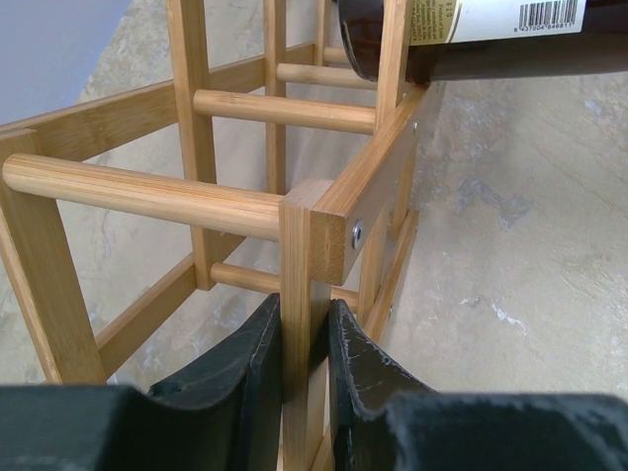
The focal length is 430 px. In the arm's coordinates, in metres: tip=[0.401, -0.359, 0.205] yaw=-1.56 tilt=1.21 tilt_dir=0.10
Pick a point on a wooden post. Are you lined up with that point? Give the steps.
Wooden post: at (306, 323)
Spot straight below the gripper: (308, 305)
Offset right in the image ≈ 0.008 m
Offset up in the image ≈ -0.010 m
Image right, in the arm's axes = (cos(yaw), sin(yaw)) = (cos(-1.56), sin(-1.56)) = (0.011, -1.000)
Image up, in the arm's axes = (-sin(yaw), cos(yaw)) = (1.000, 0.011)
Move = offset right × image right + offset up × image up = 0.008 × (0.011, -1.000) + (-0.010) × (1.000, 0.011) = (-0.010, -0.008) m
Target = tip + move = (0.401, -0.359) + (-0.010, -0.008) = (0.391, -0.367) m
Length of the move = √((-0.010)² + (-0.008)²) = 0.013 m
Lined up (within 0.02 m)? 0.013 < 0.02, so yes
